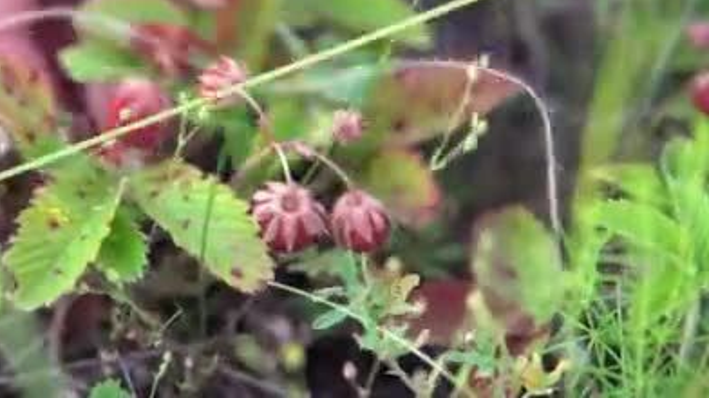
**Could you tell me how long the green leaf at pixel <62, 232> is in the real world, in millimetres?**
~29 millimetres

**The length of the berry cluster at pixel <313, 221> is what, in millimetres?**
~25 millimetres

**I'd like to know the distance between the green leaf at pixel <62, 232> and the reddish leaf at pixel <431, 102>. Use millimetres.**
~84 millimetres

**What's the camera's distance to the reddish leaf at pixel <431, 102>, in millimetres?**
~518 millimetres

